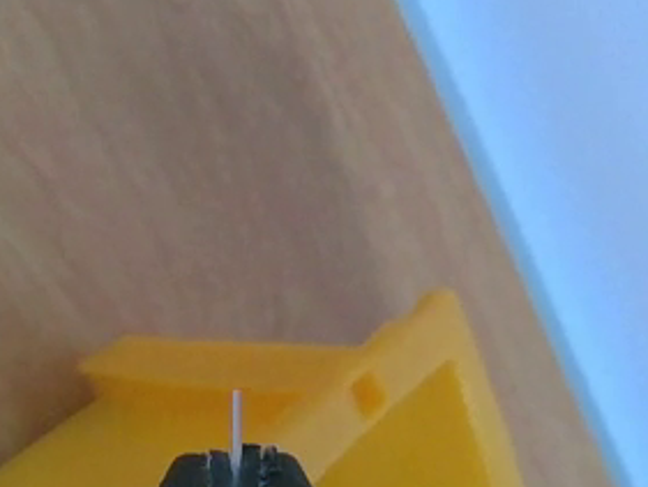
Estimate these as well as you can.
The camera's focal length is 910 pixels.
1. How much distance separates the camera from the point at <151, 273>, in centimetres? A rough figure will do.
22 centimetres
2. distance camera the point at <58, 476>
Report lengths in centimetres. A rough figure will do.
17 centimetres
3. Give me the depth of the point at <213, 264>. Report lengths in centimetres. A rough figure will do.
23 centimetres
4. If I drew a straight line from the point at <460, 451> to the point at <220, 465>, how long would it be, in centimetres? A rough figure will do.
10 centimetres
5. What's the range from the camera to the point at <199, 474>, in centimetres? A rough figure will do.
9 centimetres
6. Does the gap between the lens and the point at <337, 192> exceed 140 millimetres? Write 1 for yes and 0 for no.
1
